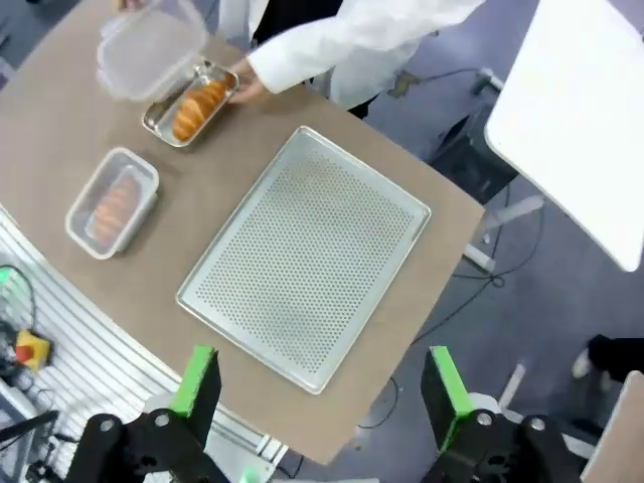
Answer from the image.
At what distance from the camera does pixel [287, 157] appear?
=> Looks like 26.6 inches.
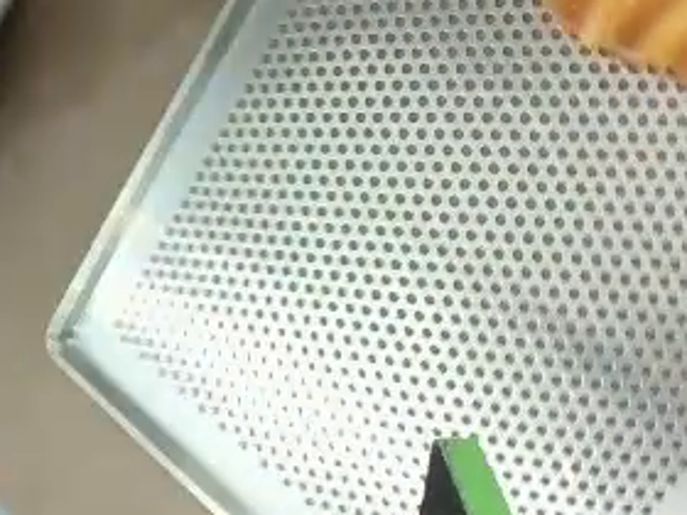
At what distance from the camera does pixel [84, 116] appear?
=> Looks like 17.8 inches.
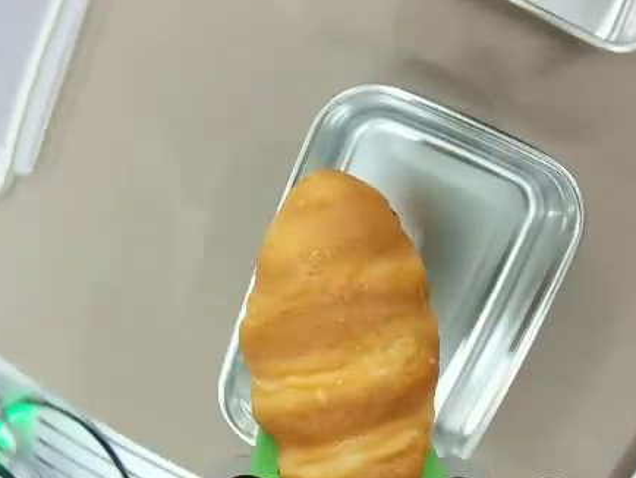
At what distance from the camera does the bread at [342, 348] appear?
=> Looks like 4.1 inches.
